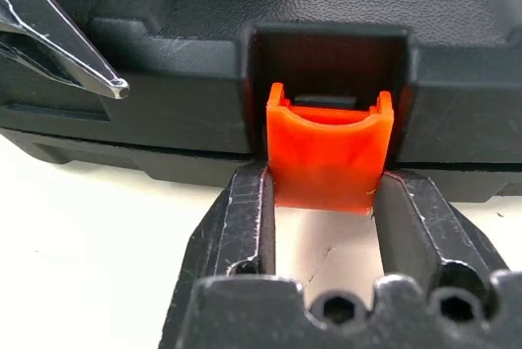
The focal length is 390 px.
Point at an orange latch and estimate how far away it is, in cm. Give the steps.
Location: (327, 151)
Edge pixels: (268, 144), (386, 153)
Apparent span = sqrt((386 - 268)^2 + (153 - 144)^2) = 118 px
Physical span ≈ 2.6 cm
Distance = focal length * physical span / apparent span = 390 * 2.6 / 118 = 8.6 cm
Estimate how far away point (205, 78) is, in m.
0.084
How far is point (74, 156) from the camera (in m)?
0.133
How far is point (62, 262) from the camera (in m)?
0.118
